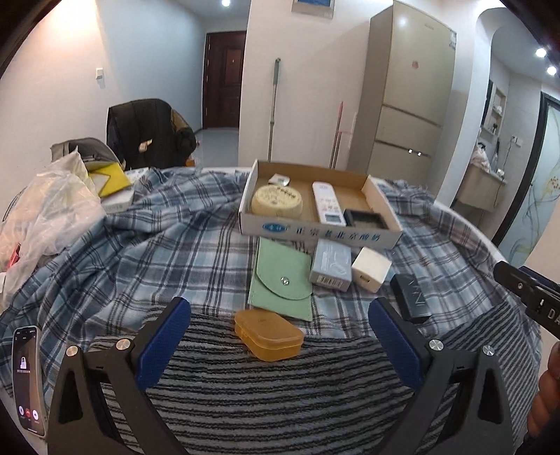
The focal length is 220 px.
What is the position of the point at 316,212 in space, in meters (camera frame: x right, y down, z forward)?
(0.061, -0.039, 0.356)

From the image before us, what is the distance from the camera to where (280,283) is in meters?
0.220

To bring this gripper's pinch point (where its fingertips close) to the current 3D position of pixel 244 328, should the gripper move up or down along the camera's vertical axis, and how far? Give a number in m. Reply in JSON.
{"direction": "down", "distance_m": 0.037}

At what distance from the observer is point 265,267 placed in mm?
226

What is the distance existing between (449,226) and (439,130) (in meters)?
1.267

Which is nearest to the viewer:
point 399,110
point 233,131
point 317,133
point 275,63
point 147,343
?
point 147,343

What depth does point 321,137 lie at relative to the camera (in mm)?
1621

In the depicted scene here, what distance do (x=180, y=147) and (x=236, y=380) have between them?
1482 millimetres

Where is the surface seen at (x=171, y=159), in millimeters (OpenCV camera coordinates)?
(-740, -522, 1271)

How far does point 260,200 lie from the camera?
0.285 metres

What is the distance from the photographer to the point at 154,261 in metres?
0.243

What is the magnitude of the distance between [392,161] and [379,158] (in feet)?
0.329

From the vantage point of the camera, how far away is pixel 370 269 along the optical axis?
0.800 ft

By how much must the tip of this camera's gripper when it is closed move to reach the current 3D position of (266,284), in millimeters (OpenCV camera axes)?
(-13, 13, 80)

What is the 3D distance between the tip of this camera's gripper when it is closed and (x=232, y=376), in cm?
7.6

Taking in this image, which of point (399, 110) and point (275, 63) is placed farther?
point (275, 63)

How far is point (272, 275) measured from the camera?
22.3cm

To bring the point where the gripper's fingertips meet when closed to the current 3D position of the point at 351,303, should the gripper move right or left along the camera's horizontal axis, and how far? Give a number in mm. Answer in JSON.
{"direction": "right", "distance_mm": 83}

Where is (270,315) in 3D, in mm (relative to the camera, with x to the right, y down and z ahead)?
(-8, 71, 186)

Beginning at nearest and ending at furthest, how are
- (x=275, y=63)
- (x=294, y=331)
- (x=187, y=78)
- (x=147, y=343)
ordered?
(x=147, y=343), (x=294, y=331), (x=275, y=63), (x=187, y=78)

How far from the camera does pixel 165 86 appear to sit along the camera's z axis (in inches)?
82.19

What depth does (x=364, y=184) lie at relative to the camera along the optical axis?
0.430 metres

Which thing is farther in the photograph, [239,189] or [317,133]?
[317,133]

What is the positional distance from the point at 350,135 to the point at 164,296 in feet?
5.969

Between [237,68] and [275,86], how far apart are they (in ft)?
9.206

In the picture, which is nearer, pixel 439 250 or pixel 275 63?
pixel 439 250

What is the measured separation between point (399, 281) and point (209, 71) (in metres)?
4.632
